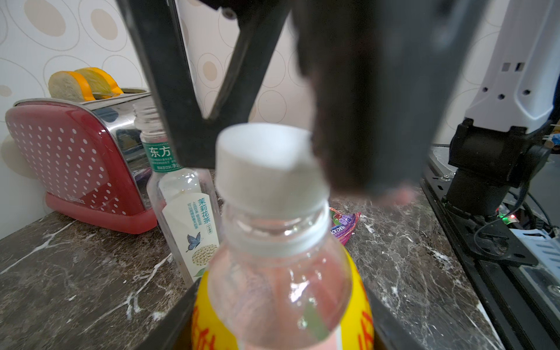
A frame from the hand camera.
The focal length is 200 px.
Query: Which of the surface at (80,50) or the surface at (398,314) is the shorter distance from the camera? Format: JSON
Result: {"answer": "surface at (398,314)"}
Query: For this image, determine the depth of the surface at (112,167). (in meters) Format: JSON
Result: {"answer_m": 0.271}
Query: depth of the surface at (351,215)
(in meters) Format: JSON
Result: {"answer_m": 0.305}
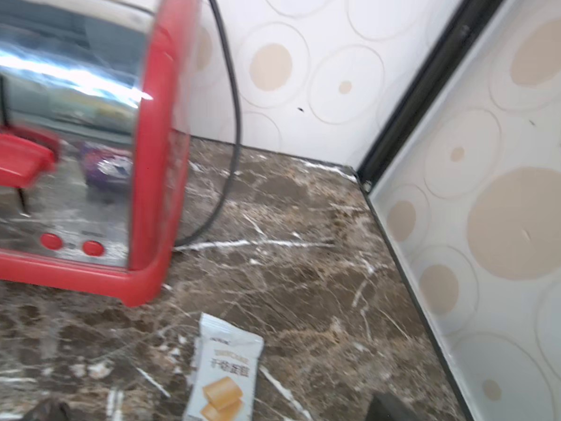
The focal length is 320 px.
Query: Which of the surface at (525,338) or the surface at (116,11) is the shorter distance from the camera? Format: JSON
Result: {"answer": "surface at (116,11)"}
Query: For this image, determine the depth of the surface at (179,248). (in meters) Format: JSON
Result: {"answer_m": 0.302}
Query: depth of the surface at (418,238)
(in meters) Format: JSON
Result: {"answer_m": 0.473}
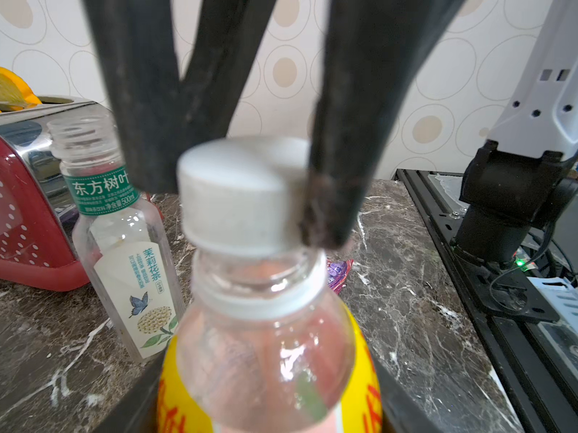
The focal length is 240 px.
Query: Which of the surface at (97,340) or the surface at (137,218) is the shorter distance from the camera? Format: JSON
Result: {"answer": "surface at (137,218)"}
Query: For this image, determine the depth of the surface at (529,164). (in meters) Format: JSON
Result: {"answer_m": 0.279}
Query: depth of the surface at (106,262)
(in meters) Format: JSON
Result: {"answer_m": 0.159}
